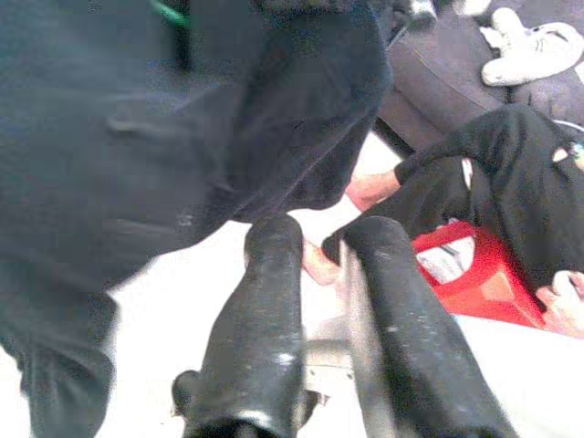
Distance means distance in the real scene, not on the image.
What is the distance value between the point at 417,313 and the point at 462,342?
11mm

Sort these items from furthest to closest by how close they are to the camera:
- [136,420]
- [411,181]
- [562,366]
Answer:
[411,181] → [136,420] → [562,366]

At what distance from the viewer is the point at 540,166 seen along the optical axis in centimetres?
60.9

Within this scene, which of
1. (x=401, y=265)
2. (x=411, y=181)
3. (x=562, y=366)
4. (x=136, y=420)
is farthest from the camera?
(x=411, y=181)

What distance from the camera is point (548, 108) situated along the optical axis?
1.223m

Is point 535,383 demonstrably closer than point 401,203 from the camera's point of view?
Yes

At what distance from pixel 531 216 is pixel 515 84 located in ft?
3.071

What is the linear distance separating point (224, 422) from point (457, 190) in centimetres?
72.8

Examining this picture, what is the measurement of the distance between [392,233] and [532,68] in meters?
1.529

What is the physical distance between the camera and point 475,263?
2.298ft

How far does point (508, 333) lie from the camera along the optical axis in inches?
10.14

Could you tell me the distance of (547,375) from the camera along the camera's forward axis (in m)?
0.231

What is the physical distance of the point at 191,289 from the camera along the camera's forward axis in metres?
0.764

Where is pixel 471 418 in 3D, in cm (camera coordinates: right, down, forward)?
(3.4, 3.6, 6.7)

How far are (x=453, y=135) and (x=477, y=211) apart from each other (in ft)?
0.545

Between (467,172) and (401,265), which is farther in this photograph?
(467,172)

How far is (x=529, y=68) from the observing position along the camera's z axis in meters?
1.260

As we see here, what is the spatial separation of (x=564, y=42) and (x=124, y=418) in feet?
5.628

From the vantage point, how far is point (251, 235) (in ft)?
0.295

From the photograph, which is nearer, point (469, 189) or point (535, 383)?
point (535, 383)

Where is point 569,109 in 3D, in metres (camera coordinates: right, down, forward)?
(0.923, -0.380, 1.191)

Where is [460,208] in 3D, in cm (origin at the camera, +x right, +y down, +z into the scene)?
(33.2, -3.1, 71.2)

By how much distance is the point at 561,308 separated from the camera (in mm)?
582
